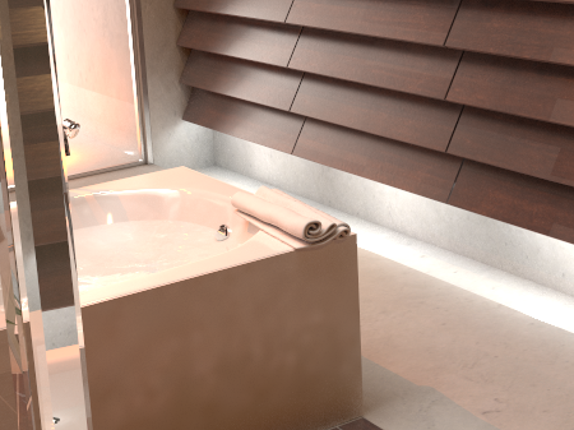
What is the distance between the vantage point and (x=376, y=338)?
3464 millimetres

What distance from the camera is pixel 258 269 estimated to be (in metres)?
2.70

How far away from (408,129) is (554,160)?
2.30ft

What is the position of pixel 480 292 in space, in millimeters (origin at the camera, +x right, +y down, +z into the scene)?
(666, 266, 3967)

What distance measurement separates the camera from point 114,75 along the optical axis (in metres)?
5.41

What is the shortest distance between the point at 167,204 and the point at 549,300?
1388 millimetres

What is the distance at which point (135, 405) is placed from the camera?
2.59m

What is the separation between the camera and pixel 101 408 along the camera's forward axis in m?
2.55

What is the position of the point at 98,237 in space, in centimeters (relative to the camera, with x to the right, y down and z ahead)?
(-53, 6, 318)

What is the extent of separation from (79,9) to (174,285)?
2969 mm

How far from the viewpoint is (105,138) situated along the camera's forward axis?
546 centimetres

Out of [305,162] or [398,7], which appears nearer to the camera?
[398,7]

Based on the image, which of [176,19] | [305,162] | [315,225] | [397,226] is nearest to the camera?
[315,225]

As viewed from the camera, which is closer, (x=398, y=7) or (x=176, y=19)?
(x=398, y=7)

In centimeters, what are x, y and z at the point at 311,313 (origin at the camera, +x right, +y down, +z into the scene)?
(6, 24, 283)

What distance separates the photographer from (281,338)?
9.15 feet

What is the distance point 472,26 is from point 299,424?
5.26 ft

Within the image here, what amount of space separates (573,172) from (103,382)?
5.66ft

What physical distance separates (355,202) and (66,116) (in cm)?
148

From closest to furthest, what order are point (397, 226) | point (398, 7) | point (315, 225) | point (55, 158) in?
point (55, 158) → point (315, 225) → point (398, 7) → point (397, 226)

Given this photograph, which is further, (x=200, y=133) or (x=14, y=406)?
(x=200, y=133)

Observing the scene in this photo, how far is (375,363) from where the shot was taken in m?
3.30

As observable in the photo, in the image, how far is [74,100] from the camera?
532 cm
